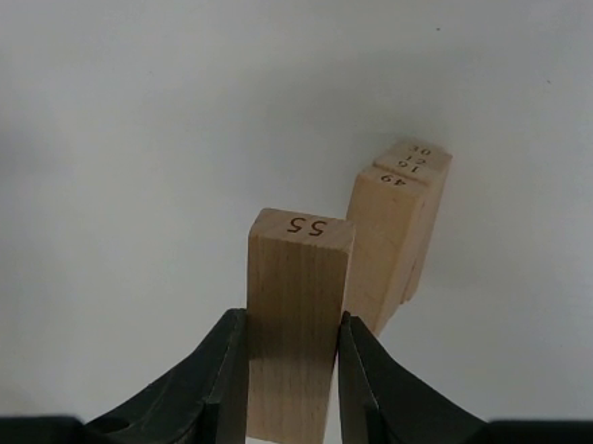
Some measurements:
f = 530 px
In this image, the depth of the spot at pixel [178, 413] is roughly 7.5 cm.
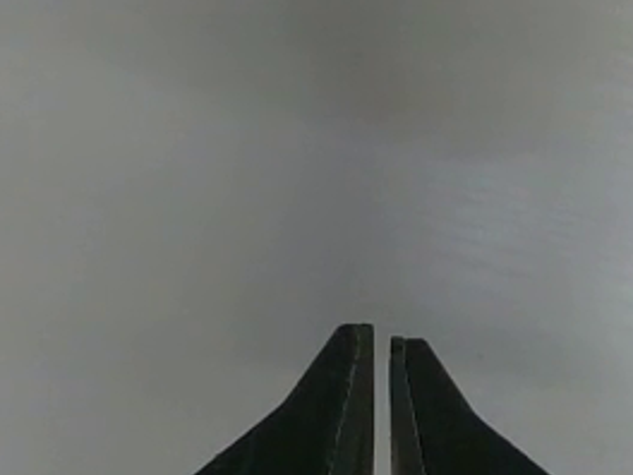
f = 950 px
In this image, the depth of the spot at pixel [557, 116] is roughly 17.0 cm.
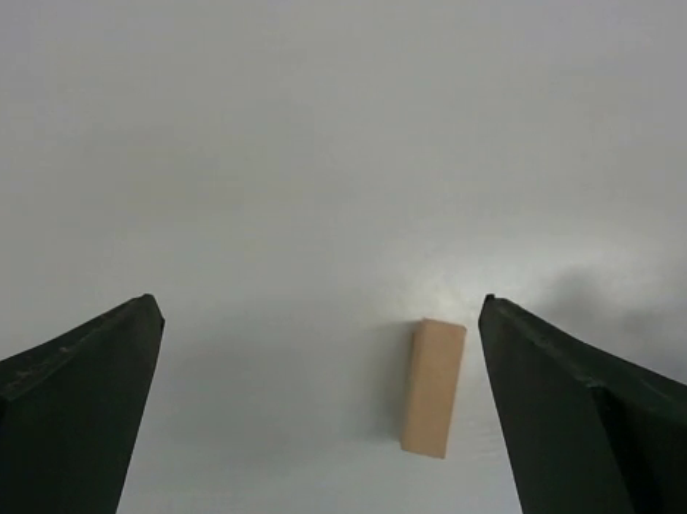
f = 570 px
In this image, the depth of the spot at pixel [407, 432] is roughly 33.1 cm.
